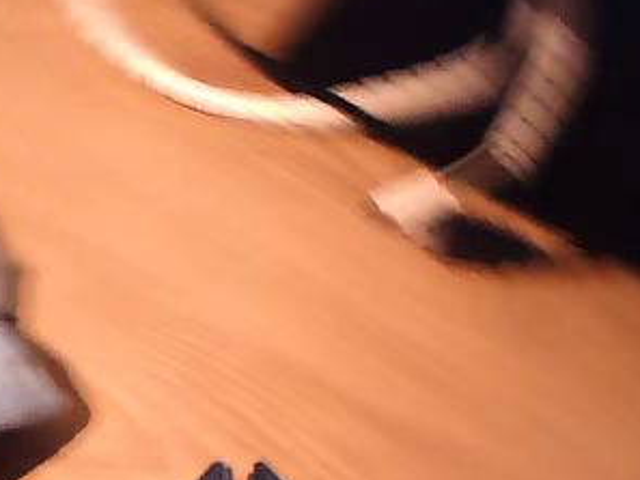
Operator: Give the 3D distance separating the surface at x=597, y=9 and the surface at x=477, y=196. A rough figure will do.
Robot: around 11 centimeters
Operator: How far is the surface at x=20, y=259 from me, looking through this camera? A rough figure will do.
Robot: around 35 centimeters
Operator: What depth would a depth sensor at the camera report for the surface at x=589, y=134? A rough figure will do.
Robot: around 41 centimeters
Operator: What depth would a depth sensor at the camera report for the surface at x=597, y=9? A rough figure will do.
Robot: around 43 centimeters
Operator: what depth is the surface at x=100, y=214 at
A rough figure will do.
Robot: around 37 centimeters
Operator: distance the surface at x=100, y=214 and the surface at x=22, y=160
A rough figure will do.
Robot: around 4 centimeters
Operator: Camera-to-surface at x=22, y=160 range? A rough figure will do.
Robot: around 37 centimeters
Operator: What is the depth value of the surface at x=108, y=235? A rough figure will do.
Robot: around 36 centimeters
